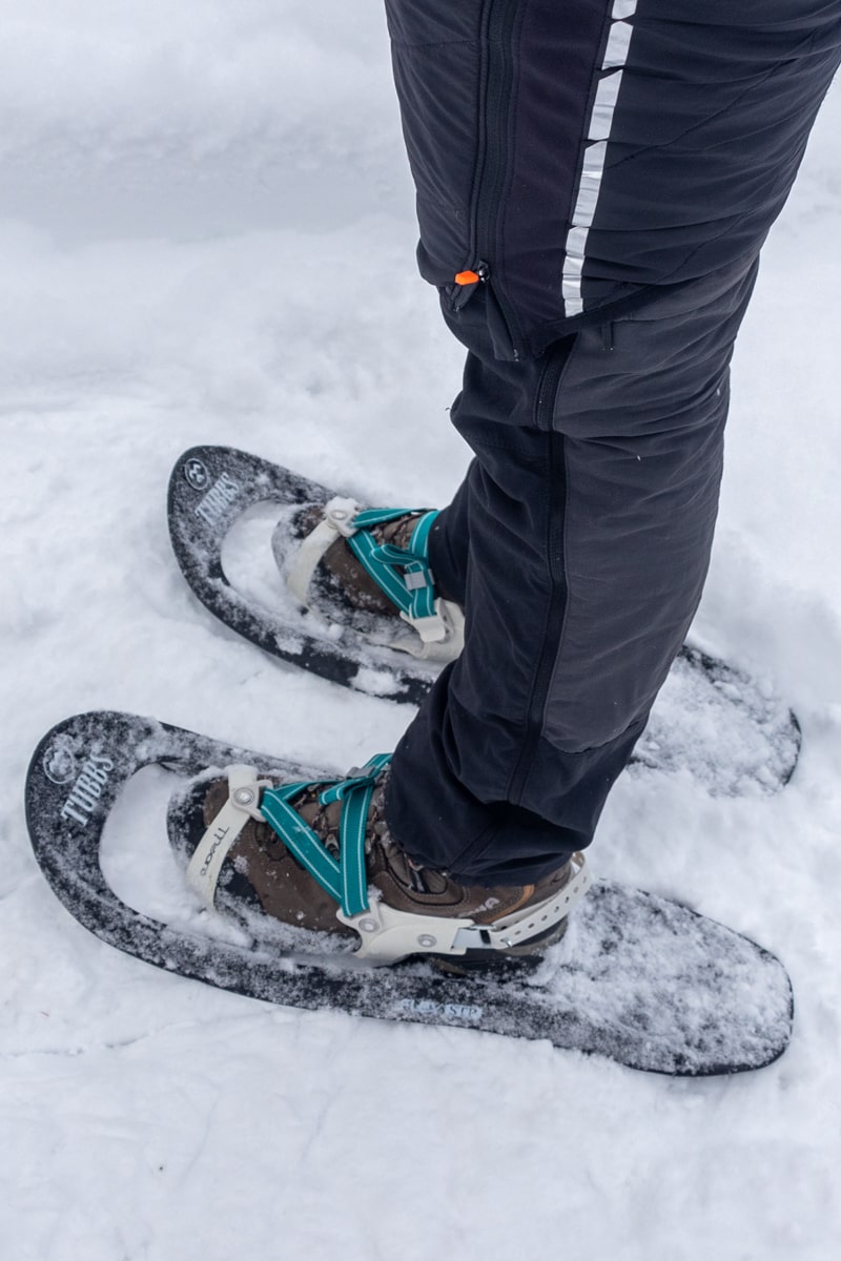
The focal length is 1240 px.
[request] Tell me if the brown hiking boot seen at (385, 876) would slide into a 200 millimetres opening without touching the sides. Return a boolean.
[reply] true
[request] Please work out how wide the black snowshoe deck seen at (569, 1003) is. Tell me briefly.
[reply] Approximately 190 millimetres.
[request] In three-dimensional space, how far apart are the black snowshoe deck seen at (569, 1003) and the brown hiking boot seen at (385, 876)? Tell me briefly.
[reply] roughly 167 millimetres
